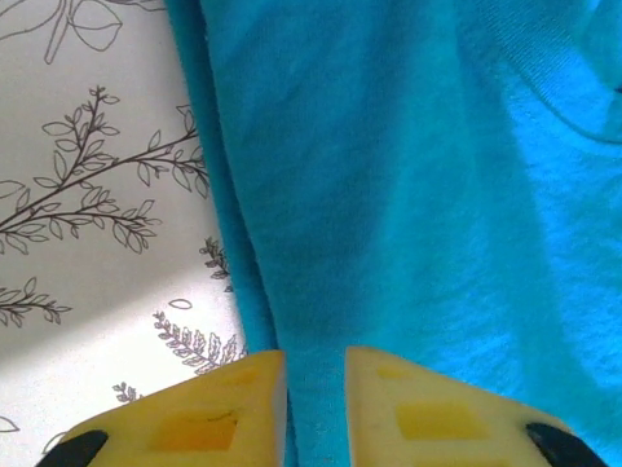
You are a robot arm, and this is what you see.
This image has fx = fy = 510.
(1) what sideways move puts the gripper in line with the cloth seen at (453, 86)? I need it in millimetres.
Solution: 33 millimetres to the right.
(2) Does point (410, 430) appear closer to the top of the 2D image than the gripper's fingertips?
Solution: No.
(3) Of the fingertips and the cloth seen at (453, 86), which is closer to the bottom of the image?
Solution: The fingertips.
